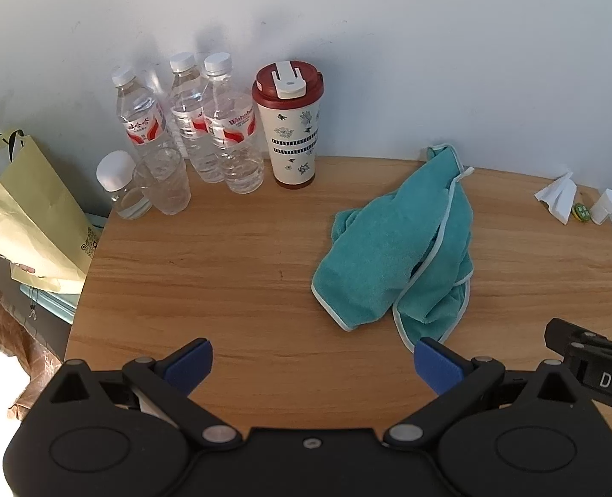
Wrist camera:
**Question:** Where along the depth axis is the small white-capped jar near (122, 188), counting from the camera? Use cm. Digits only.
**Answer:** 42

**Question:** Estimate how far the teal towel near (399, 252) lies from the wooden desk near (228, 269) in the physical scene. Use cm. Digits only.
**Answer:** 22

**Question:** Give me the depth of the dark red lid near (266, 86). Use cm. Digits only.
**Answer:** 33

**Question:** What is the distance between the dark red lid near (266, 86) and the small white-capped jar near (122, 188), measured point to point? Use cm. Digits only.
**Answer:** 26

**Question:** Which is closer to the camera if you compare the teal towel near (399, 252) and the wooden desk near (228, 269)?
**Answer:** teal towel

